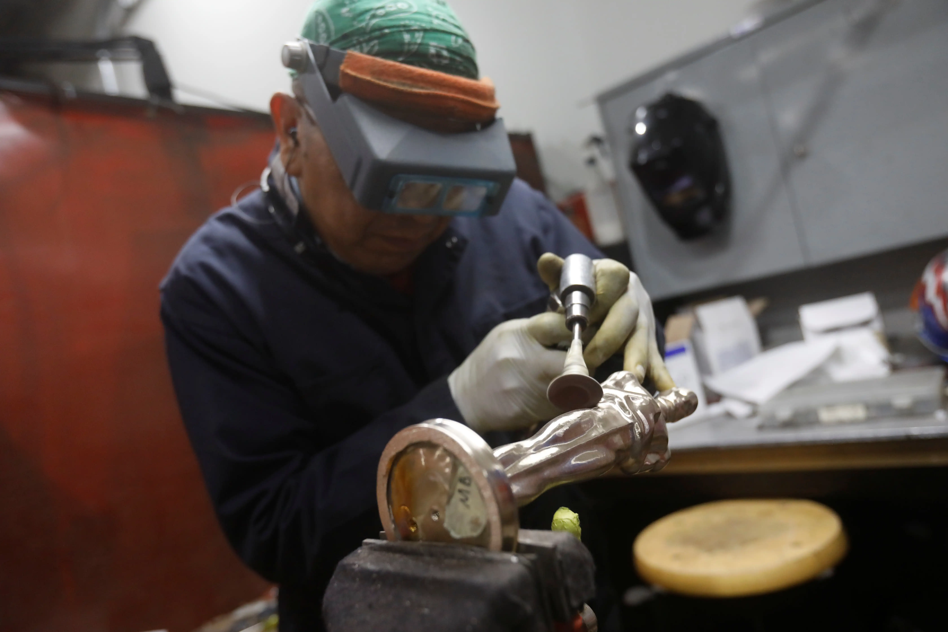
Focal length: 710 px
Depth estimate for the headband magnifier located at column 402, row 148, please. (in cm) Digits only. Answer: 62.5
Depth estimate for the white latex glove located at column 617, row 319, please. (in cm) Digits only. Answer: 60.3
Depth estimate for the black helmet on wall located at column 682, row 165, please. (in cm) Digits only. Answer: 149.4
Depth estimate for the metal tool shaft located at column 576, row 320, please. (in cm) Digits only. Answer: 56.7
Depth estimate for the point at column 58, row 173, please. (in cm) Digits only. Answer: 133.0
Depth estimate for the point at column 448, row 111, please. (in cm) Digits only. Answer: 64.2
